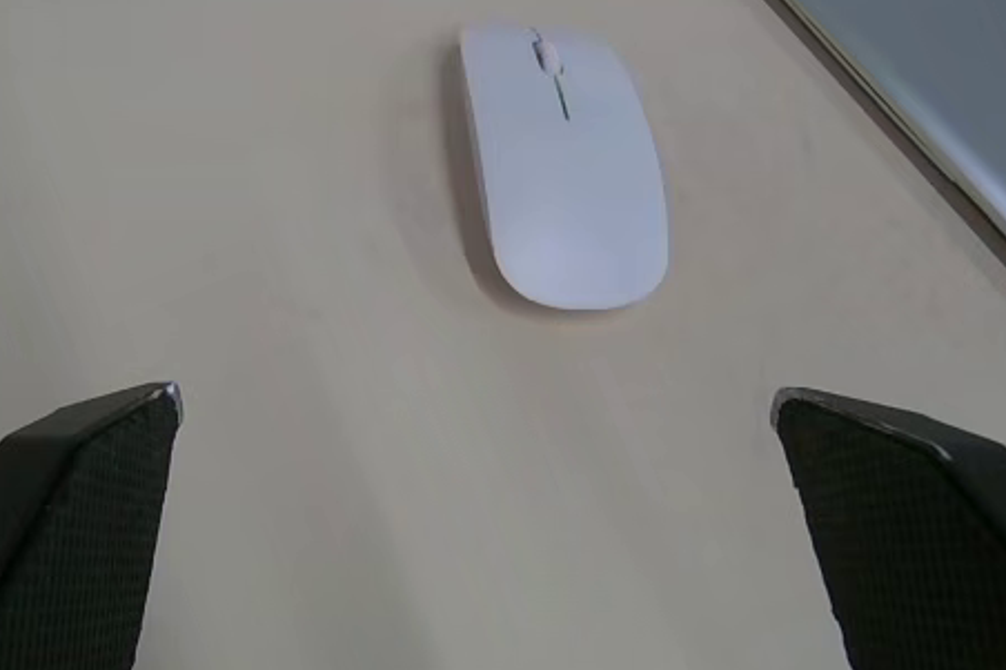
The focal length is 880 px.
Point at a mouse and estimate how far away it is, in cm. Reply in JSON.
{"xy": [561, 172], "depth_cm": 25.9}
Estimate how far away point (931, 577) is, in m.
0.073
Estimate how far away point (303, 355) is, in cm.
22.6
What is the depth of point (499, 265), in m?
0.242
